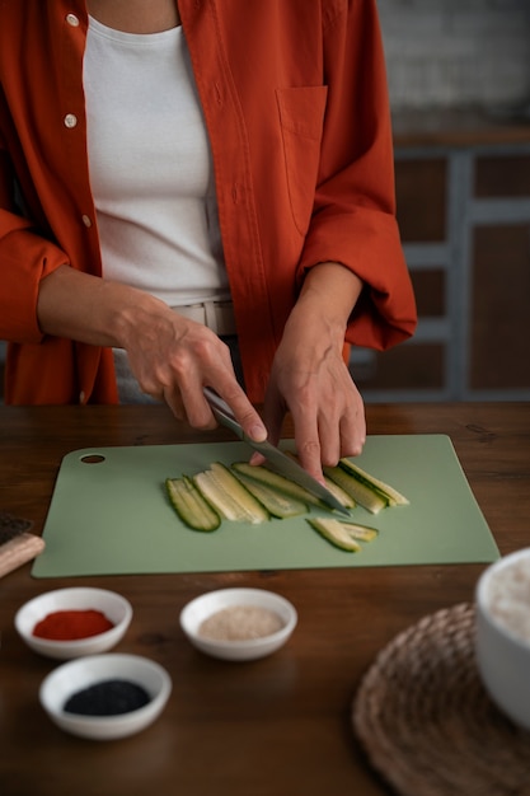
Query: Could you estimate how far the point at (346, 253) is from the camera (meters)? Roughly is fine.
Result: approximately 1.7 metres
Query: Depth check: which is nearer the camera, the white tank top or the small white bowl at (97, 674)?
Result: the small white bowl
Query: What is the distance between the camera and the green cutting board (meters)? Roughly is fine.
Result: approximately 1.4 metres
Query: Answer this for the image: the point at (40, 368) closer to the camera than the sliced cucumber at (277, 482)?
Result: nope
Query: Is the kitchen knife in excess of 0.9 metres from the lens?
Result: yep
